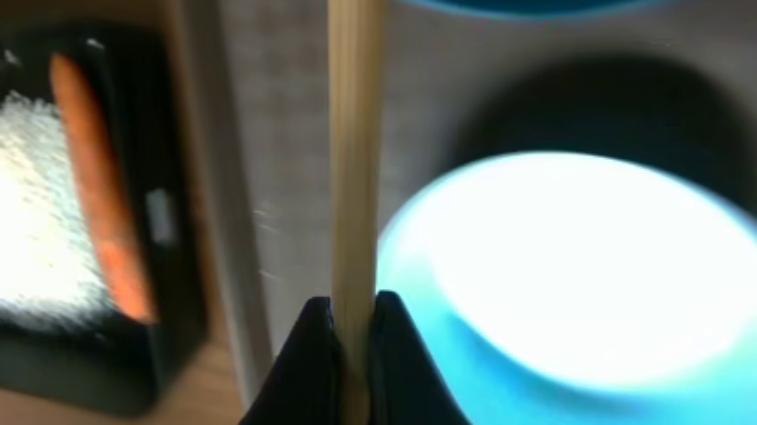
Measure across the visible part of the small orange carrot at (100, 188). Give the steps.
Physical size ≈ 13.1 cm
Endpoints: (63, 56), (137, 319)
Apparent size = √((137 - 63)² + (319 - 56)²) = 273 px
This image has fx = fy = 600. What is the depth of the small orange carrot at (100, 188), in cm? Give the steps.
Depth = focal length × physical size / apparent size = 600 × 13.1 / 273 = 28.8 cm
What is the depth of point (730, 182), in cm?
18.6
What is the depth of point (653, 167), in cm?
19.5
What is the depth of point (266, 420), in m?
0.059
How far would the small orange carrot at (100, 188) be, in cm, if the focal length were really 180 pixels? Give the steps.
Depth = focal length × physical size / apparent size = 180 × 13.1 / 273 = 8.6 cm
